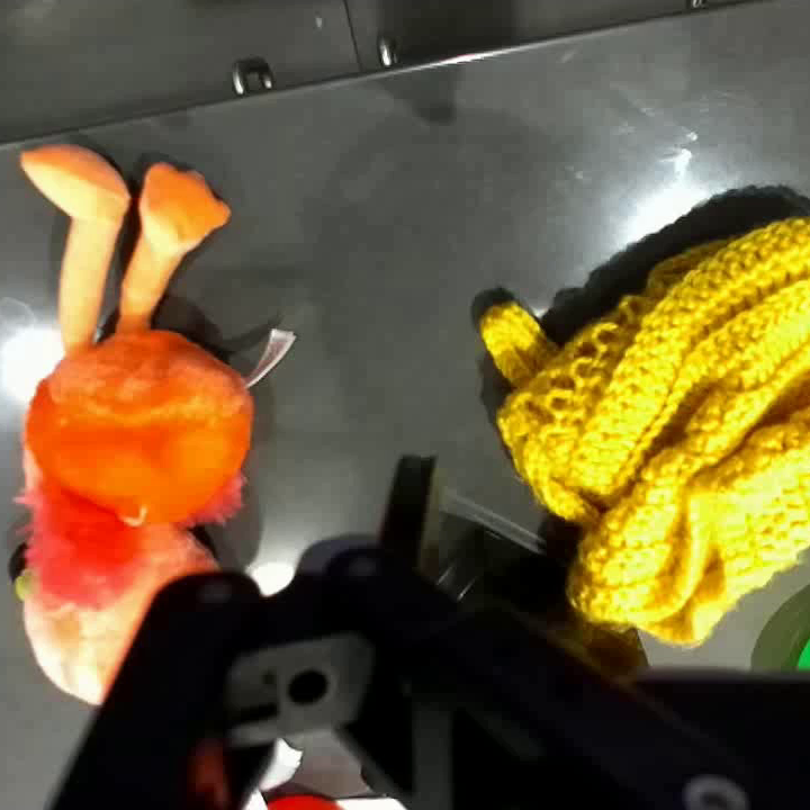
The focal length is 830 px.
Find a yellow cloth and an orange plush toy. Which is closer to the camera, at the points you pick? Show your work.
Yellow cloth: at (698, 423), depth ≈ 32.9 cm
Orange plush toy: at (137, 420), depth ≈ 29.1 cm
Comparison: 29.1 < 32.9
Closer: orange plush toy
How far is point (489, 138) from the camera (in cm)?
33.1
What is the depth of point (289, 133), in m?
0.32
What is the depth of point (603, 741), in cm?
7.5
